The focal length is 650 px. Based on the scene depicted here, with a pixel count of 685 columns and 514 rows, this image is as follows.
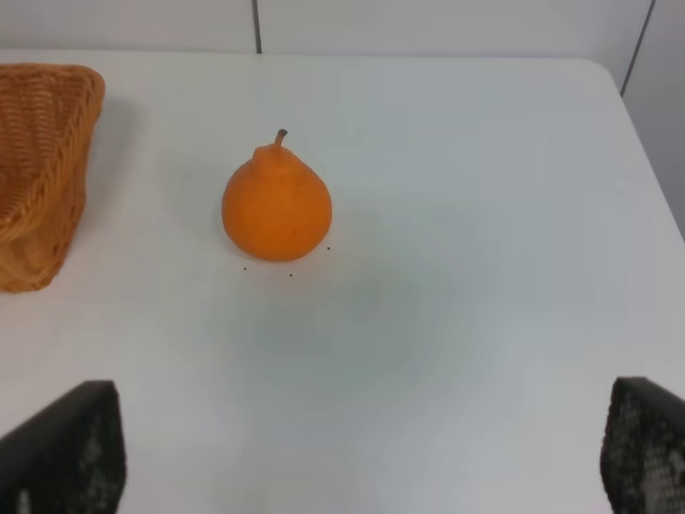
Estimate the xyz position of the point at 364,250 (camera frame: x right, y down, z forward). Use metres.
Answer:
(0.015, -0.006, 0.510)

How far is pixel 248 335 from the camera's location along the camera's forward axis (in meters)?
0.456

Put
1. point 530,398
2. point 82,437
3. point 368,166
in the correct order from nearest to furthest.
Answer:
1. point 82,437
2. point 530,398
3. point 368,166

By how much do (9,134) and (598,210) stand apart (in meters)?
0.494

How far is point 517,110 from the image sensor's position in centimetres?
63.3

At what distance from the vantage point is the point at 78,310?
0.471m

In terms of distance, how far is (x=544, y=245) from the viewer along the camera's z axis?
20.17 inches

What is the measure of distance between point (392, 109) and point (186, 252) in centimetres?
25.3

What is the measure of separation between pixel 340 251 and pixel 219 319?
108mm

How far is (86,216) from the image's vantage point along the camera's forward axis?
534 mm

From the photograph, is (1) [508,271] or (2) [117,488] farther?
(1) [508,271]

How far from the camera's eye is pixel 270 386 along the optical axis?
1.407 ft

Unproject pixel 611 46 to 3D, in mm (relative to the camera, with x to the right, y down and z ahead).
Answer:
(279, -221, 689)

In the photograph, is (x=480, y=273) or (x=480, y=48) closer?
(x=480, y=273)

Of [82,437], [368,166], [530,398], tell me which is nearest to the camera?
[82,437]

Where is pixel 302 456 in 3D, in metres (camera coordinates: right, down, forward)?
(-0.026, 0.120, 0.397)

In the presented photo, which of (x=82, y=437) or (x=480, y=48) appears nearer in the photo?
(x=82, y=437)

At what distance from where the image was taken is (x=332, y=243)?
51.4 centimetres

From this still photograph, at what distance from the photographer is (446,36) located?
0.688 m

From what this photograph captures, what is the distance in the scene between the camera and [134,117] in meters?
0.624

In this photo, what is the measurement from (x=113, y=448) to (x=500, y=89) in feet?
2.016

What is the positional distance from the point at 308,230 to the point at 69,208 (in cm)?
17.9

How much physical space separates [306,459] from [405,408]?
0.231 ft
